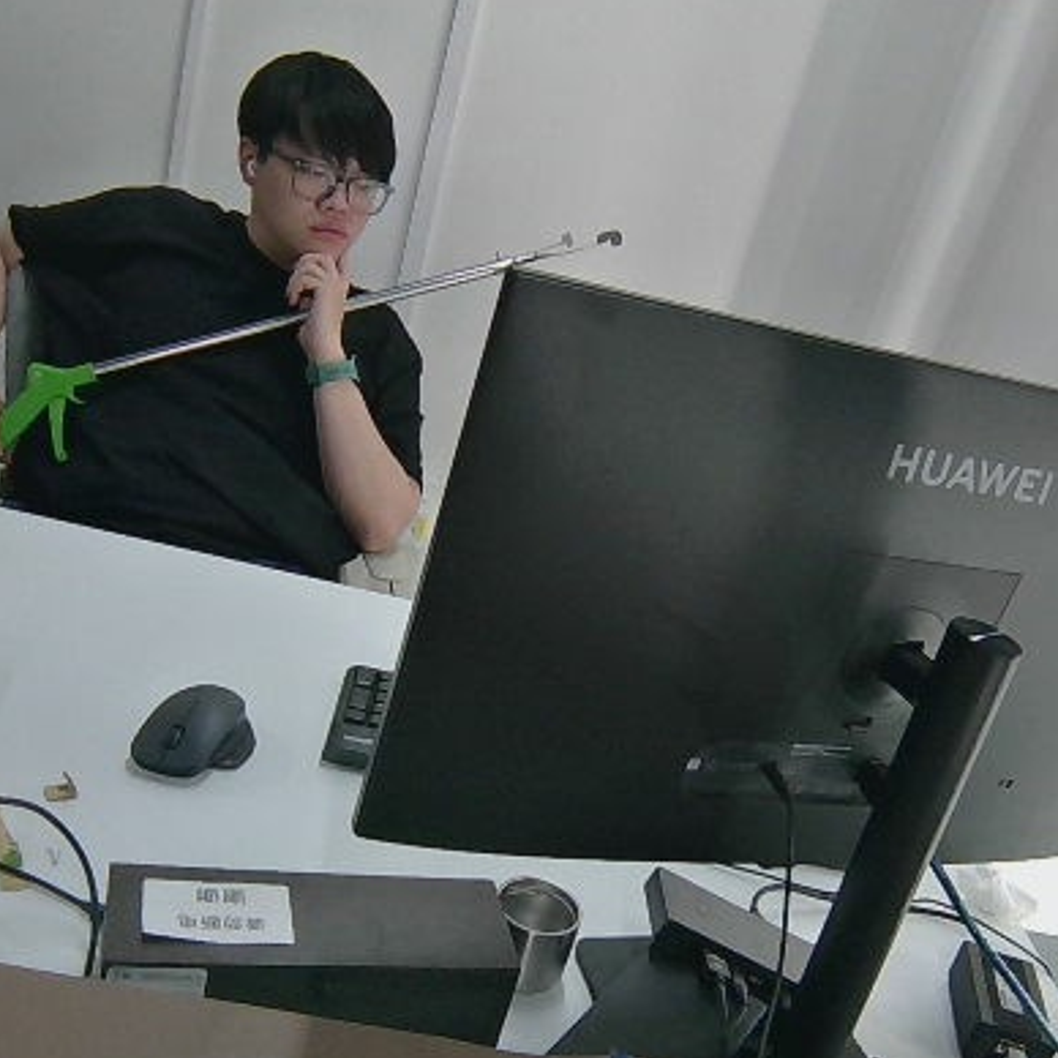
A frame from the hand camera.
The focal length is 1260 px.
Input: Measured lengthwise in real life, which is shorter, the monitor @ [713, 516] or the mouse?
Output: the mouse
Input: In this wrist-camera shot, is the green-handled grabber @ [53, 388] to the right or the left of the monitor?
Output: left
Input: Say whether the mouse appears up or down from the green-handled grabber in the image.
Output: down
